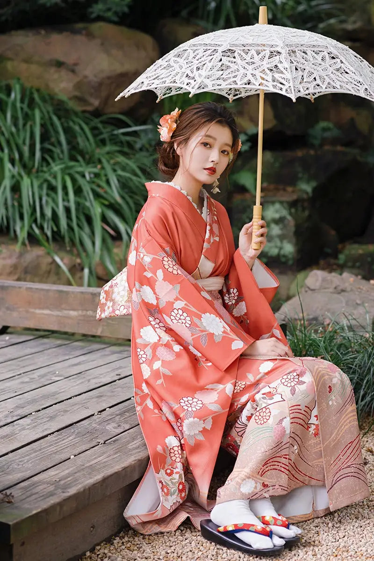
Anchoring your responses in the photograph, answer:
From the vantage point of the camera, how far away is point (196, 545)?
2344 millimetres

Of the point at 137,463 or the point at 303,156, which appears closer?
the point at 137,463

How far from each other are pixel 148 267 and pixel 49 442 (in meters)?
0.73

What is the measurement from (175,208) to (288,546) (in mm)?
1279

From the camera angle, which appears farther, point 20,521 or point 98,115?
point 98,115

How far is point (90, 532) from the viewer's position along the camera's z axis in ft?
7.50

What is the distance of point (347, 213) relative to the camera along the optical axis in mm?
6527

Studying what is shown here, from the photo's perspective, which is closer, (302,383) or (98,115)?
(302,383)

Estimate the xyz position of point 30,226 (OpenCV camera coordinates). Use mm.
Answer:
(-1140, -390, 4988)

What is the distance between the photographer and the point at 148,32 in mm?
6633

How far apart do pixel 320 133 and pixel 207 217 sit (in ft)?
12.8

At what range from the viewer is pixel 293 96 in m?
2.17

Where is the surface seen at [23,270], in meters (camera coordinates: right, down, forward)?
(-1.14, -0.07, 4.79)

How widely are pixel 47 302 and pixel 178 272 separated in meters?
1.58

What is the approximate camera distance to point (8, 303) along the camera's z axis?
3.96 m

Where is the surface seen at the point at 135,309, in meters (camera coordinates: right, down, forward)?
(-0.19, 0.11, 2.59)

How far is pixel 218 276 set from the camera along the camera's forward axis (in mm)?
2758

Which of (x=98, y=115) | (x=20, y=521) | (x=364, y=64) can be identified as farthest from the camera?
(x=98, y=115)

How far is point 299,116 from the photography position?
616 centimetres

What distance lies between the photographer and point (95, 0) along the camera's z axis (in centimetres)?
626

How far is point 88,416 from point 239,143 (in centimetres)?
127

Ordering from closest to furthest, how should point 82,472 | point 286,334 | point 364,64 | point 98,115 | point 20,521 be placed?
point 20,521 → point 82,472 → point 364,64 → point 286,334 → point 98,115

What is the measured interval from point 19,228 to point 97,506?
2969mm
